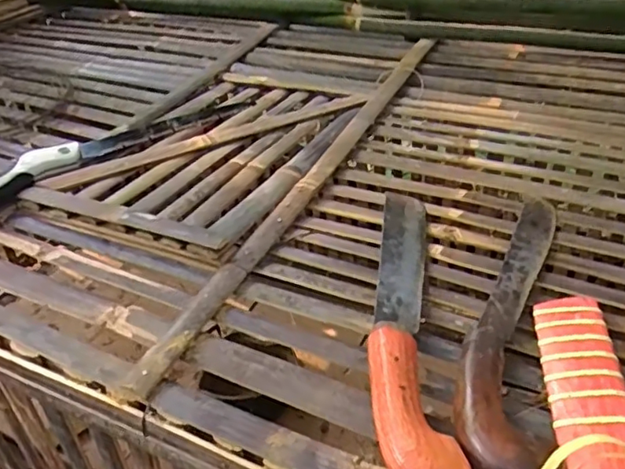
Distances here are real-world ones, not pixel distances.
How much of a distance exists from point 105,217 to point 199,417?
11.50 inches

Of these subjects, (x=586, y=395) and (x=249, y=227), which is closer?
(x=586, y=395)

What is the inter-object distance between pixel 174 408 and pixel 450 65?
0.766m

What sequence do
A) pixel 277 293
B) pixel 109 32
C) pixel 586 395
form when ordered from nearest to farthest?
pixel 586 395 < pixel 277 293 < pixel 109 32

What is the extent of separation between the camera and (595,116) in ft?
2.786

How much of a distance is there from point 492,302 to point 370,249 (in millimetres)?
147

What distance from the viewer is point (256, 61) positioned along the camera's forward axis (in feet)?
3.655

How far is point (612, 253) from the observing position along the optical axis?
2.044 feet

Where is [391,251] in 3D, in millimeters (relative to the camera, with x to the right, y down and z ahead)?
(82, 18, 606)

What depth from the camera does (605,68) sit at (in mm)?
952

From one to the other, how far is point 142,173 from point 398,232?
1.121 feet

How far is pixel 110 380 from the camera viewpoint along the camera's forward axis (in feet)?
1.643

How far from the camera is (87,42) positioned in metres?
1.317

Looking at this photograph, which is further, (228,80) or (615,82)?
(228,80)

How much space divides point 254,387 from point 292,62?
750mm

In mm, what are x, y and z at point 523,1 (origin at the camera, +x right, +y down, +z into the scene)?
(356, -392, 986)

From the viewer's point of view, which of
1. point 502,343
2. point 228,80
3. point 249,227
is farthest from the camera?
point 228,80

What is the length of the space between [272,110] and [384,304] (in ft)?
1.571

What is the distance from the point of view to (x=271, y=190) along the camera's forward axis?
27.58 inches

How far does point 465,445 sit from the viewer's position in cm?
41.6

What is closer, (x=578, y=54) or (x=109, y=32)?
(x=578, y=54)

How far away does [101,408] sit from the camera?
0.501 meters

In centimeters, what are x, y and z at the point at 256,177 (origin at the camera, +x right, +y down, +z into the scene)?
(-7.0, -7.1, 73.0)
